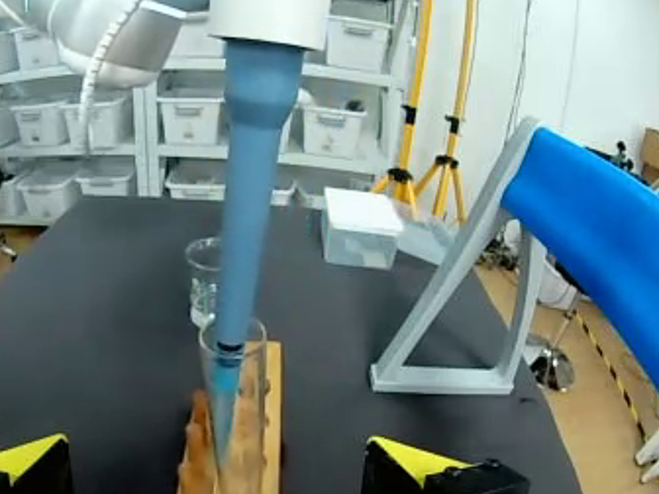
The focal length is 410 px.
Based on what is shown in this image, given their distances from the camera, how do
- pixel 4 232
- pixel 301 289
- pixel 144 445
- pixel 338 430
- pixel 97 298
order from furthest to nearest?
pixel 4 232, pixel 301 289, pixel 97 298, pixel 338 430, pixel 144 445

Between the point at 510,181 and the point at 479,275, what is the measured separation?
2202 mm

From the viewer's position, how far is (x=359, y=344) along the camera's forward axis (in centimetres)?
44.3

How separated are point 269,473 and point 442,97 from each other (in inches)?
92.40

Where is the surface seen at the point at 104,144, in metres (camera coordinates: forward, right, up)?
(1.696, -1.016, 0.515)

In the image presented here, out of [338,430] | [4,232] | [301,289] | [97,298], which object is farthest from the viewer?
[4,232]

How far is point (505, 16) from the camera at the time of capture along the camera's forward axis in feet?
6.668

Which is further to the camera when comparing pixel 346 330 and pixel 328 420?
pixel 346 330

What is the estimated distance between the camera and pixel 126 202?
26.63 inches

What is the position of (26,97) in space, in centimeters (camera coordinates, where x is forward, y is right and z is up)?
(183.3, -167.9, 96.1)

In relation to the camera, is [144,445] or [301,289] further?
[301,289]

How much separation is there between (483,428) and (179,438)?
0.936 feet

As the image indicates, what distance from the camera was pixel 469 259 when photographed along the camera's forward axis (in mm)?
326

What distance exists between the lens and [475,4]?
1.664 meters

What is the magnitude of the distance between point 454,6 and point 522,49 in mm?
506

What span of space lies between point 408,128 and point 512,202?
1.522 metres

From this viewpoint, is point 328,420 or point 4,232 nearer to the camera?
point 328,420

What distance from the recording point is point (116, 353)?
35.8 centimetres

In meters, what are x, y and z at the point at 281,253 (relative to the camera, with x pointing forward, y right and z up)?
(0.587, -0.068, -0.010)

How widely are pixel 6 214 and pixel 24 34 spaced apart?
104.8cm

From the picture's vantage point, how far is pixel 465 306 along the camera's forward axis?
0.544m

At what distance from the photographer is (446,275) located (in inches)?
13.29

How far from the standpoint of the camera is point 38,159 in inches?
77.93
